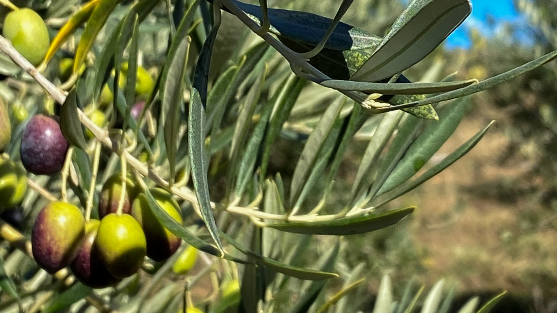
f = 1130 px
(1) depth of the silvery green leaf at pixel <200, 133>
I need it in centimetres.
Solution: Approx. 24.0 centimeters
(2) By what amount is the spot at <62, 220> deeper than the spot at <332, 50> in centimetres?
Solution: Approx. 6.0 centimeters
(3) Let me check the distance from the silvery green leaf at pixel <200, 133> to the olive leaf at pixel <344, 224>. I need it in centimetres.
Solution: Approx. 5.4 centimeters
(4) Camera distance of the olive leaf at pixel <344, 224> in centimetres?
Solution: Approx. 27.6 centimeters
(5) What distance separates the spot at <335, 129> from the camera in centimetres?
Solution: Approx. 34.1 centimeters
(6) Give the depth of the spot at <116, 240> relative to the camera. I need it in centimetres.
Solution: Approx. 30.6 centimeters
